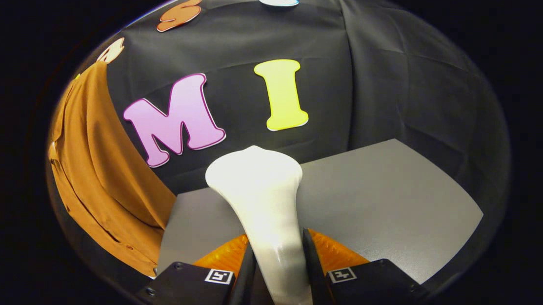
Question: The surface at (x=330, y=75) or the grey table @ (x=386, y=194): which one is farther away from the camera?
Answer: I think the surface at (x=330, y=75).

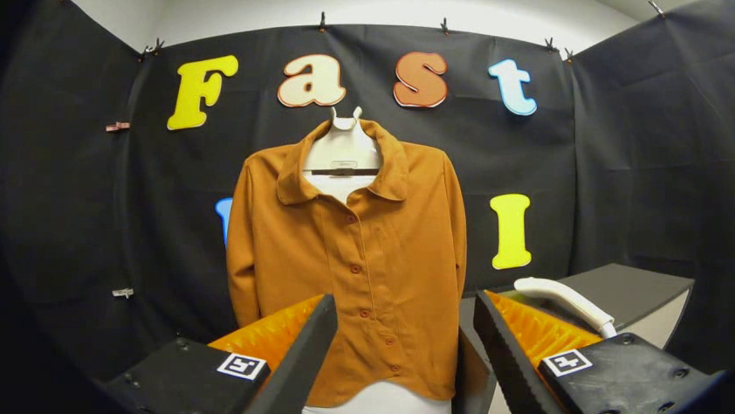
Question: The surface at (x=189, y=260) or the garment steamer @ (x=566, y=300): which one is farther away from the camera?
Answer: I think the surface at (x=189, y=260).

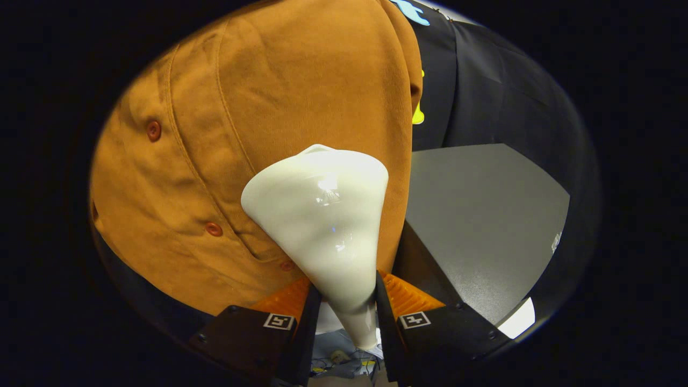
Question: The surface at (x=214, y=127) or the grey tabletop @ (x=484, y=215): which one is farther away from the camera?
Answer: I think the grey tabletop @ (x=484, y=215).

